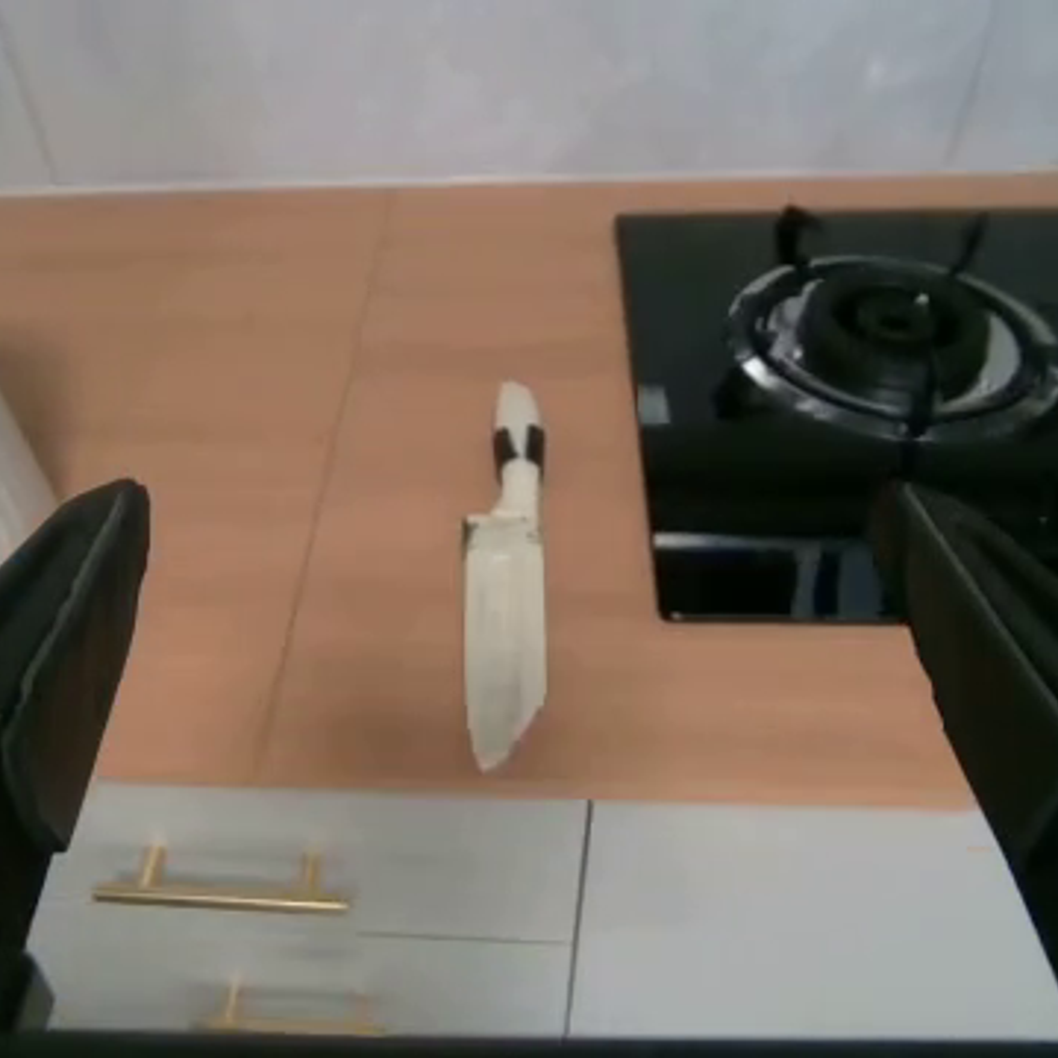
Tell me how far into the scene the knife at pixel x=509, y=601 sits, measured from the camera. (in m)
Approx. 0.450 metres
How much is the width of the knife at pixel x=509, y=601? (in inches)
Approx. 1.6 inches
